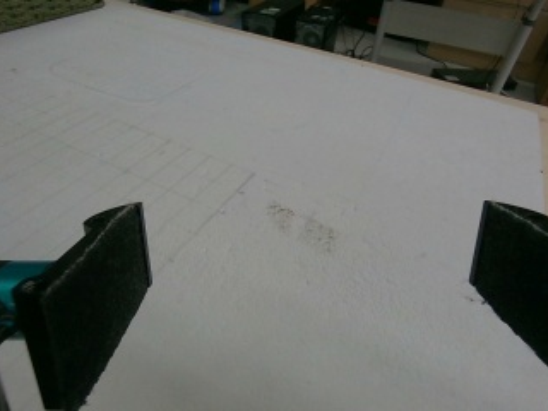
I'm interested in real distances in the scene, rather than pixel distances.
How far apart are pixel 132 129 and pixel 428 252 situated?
24.3cm

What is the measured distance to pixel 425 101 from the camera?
1.270 feet

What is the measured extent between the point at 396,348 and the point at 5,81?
0.41 m

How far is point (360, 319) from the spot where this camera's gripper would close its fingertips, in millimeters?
97

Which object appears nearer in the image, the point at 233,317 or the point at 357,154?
the point at 233,317

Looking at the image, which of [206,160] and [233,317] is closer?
[233,317]

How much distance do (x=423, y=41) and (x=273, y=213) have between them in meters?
2.69

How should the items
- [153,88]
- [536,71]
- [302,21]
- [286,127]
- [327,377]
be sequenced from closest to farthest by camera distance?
[327,377] < [286,127] < [153,88] < [302,21] < [536,71]

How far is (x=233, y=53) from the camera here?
1.475 feet

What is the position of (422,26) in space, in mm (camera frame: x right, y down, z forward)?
(690, -834, 1730)

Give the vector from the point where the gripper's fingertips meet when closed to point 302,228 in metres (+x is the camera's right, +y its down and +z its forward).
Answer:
(0.010, 0.008, 0.120)

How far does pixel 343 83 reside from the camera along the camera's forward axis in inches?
16.00

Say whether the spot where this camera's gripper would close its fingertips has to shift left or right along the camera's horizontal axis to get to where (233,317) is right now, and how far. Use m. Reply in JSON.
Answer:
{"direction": "left", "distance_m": 0.027}

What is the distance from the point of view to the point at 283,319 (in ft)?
0.60

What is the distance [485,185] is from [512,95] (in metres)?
2.17

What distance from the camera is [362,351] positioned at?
174mm

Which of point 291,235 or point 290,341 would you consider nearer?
point 290,341

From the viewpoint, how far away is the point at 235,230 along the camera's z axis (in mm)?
227

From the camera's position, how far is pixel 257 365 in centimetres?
16.6

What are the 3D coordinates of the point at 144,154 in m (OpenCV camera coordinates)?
(-0.097, -0.038, 0.279)

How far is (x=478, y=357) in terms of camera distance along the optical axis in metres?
0.18

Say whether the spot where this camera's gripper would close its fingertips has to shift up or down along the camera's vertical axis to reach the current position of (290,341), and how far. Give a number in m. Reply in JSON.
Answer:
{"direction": "down", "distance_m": 0.058}

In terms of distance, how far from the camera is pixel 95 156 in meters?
0.27

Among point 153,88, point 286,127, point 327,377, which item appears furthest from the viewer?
point 153,88

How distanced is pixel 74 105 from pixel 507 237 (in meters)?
0.35

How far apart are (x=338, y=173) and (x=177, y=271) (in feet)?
0.46

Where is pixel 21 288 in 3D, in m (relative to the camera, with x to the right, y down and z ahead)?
(-0.039, 0.013, 0.056)
